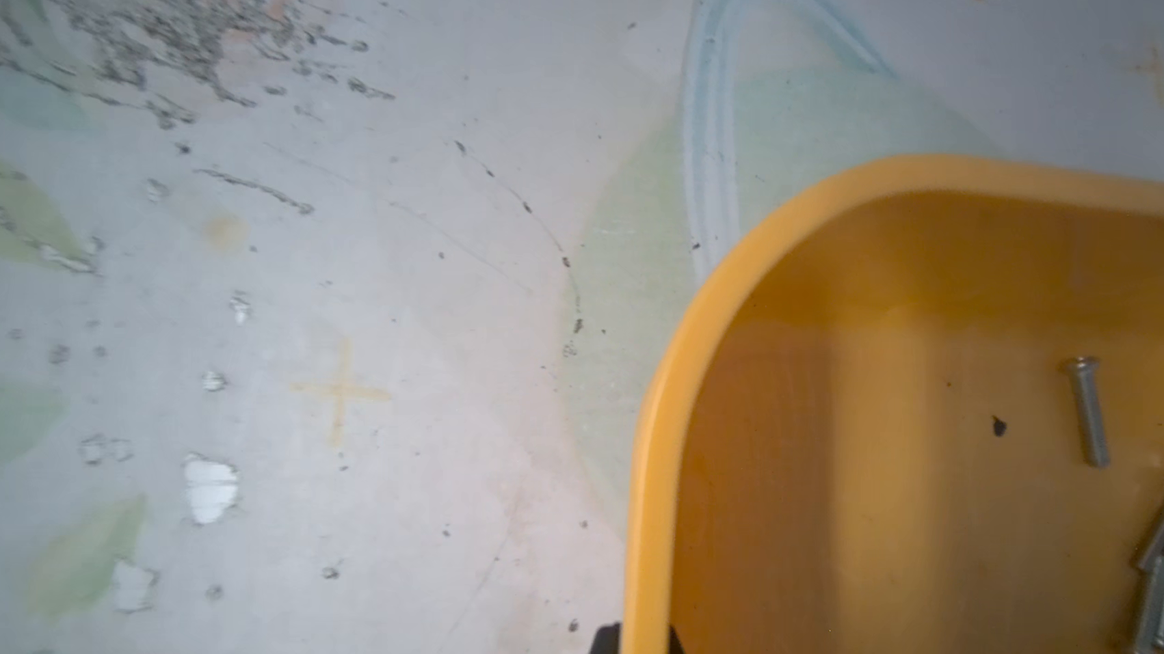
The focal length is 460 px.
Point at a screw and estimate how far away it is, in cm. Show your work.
Pixel: (1080, 370)
Edge pixels: (1079, 356), (1090, 465)
Apparent span = sqrt((1090 - 1079)^2 + (465 - 356)^2) = 110 px
Actual span ≈ 3.3 cm
Depth = focal length * actual span / apparent span = 460 * 3.3 / 110 = 13.8 cm
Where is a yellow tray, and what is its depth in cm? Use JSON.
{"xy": [879, 560], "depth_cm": 13.8}
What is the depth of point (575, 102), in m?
0.17
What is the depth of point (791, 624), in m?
0.13
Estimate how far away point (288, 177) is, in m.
0.16
